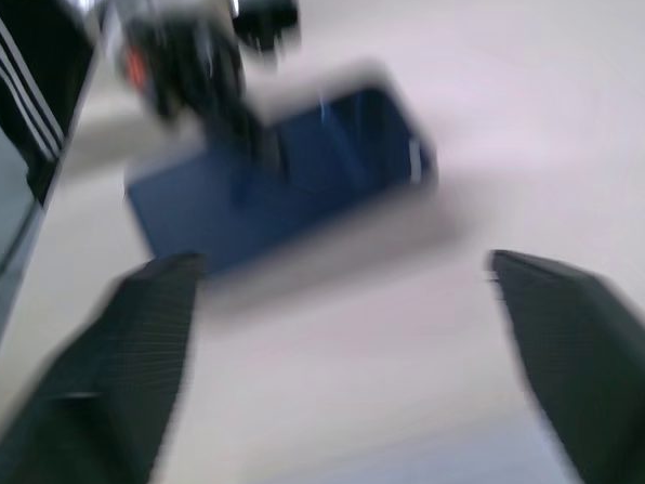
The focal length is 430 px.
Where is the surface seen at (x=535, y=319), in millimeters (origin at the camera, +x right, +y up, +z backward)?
(41, -15, -84)

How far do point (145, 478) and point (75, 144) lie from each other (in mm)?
390

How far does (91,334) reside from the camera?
63 mm

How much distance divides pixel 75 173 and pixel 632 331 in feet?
1.28

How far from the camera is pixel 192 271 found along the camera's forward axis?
94 millimetres

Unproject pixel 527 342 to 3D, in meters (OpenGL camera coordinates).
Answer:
(0.041, -0.020, -0.087)

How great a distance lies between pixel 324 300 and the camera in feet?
0.77

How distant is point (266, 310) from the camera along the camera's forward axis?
9.11 inches

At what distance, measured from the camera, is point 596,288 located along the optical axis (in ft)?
0.24

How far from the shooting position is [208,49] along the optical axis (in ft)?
0.76

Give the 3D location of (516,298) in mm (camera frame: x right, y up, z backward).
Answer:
(41, -12, -91)

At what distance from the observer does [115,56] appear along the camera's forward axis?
0.25 meters

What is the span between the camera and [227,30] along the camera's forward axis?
0.24 metres

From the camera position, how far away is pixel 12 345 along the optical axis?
0.786 feet
